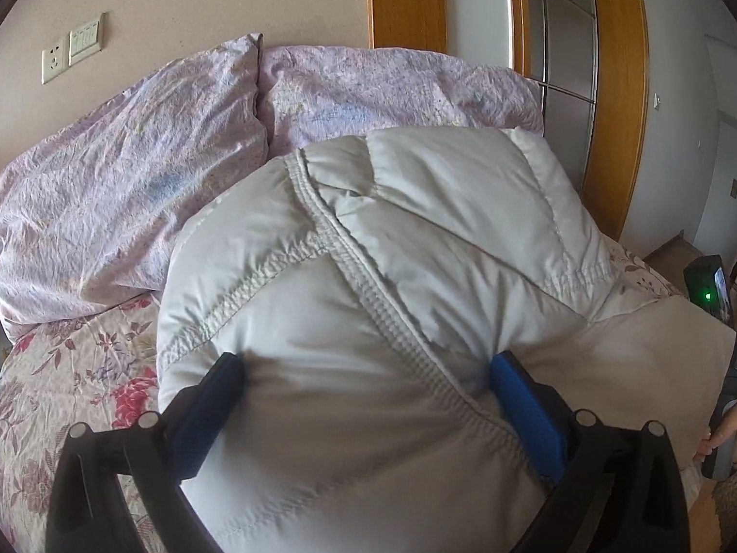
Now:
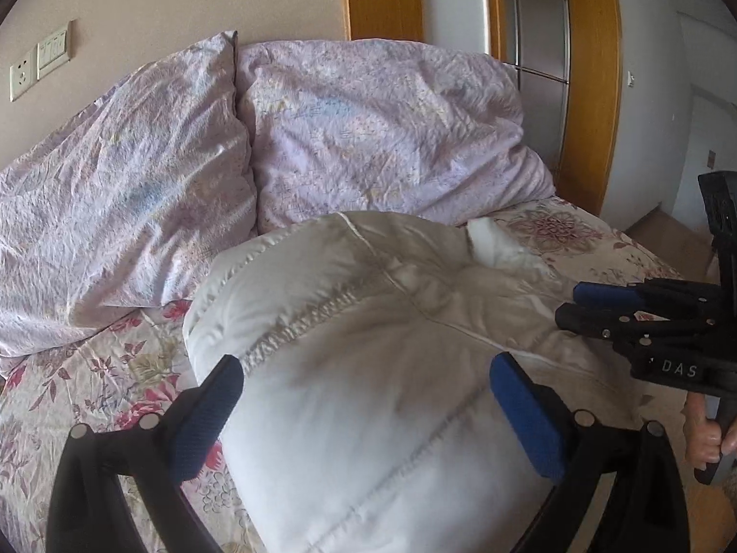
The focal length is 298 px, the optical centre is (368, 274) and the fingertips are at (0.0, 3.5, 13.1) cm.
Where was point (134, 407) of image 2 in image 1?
[131, 381]
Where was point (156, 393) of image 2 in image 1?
[154, 371]
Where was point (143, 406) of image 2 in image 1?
[139, 381]
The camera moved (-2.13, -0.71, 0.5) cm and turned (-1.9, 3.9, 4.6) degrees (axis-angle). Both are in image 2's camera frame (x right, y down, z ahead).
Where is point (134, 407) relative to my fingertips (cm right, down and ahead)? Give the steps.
In image 1: (131, 381)
Lens distortion: significant, but it mostly cancels in the depth
With the camera's turn undone = (131, 381) rotated by (1.9, -3.9, -4.6) degrees = (109, 396)
Parallax in x = 109 - 134 = -25 px
Pixels from centre = 109 - 368 = -259 px
Depth = (focal length × move right - pixels from centre × move ahead) / parallax = (298 × (-2.13) - (-259) × 0.5) / (-25) = (-634.74 - (-129.5)) / (-25) = -505.24 / (-25) = 20.2 cm
Right of the camera ≈ -22.9 cm
Down from the camera ≈ 13.0 cm
From the fingertips = (right, down, depth) - fingertips = (-22.9, 13.0, 20.2) - (0.0, 3.5, 13.1) = (-22.9, 9.5, 7.1) cm
Is that point where the fingertips would close? no
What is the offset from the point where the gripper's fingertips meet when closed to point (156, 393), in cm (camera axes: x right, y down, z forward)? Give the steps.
In image 1: (154, 371)
Lens distortion: significant, but it mostly cancels in the depth
With the camera's turn undone = (154, 371) rotated by (1.9, -3.9, -4.6) degrees = (133, 383)
Parallax in x = 133 - 156 = -23 px
Pixels from centre = 133 - 368 = -235 px
Depth = (focal length × move right - pixels from centre × move ahead) / parallax = (298 × (-2.13) - (-235) × 0.5) / (-23) = (-634.74 - (-117.5)) / (-23) = -517.24 / (-23) = 22.5 cm
Right of the camera ≈ -21.4 cm
Down from the camera ≈ 12.0 cm
From the fingertips = (right, down, depth) - fingertips = (-21.4, 12.0, 22.5) - (0.0, 3.5, 13.1) = (-21.4, 8.5, 9.4) cm
Is that point where the fingertips would close? no
